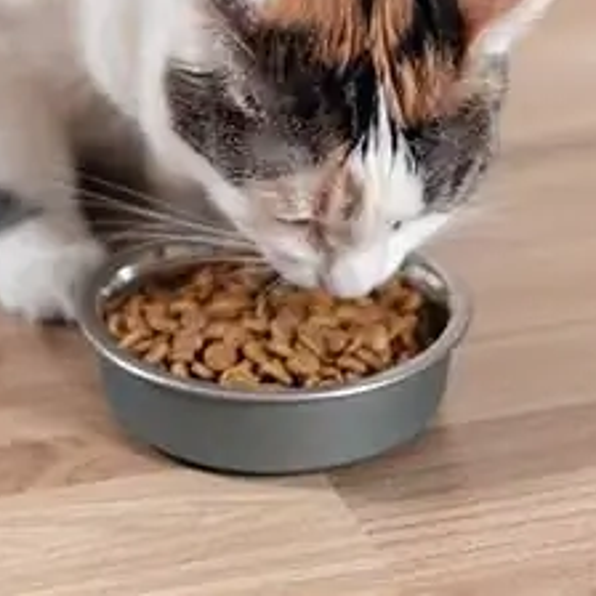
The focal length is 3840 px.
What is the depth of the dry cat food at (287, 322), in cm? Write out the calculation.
Edges: (104, 307), (434, 338)
Actual size ≈ 10.5 cm
Apparent size = √((434 - 104)² + (338 - 307)²) = 331 px
Depth = focal length × actual size / apparent size = 3840 × 10.5 / 331 = 121.8 cm
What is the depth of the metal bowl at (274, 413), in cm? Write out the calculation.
Edges: (79, 321), (462, 339)
Actual size ≈ 12.0 cm
Apparent size = √((462 - 79)² + (339 - 321)²) = 383 px
Depth = focal length × actual size / apparent size = 3840 × 12.0 / 383 = 120.3 cm
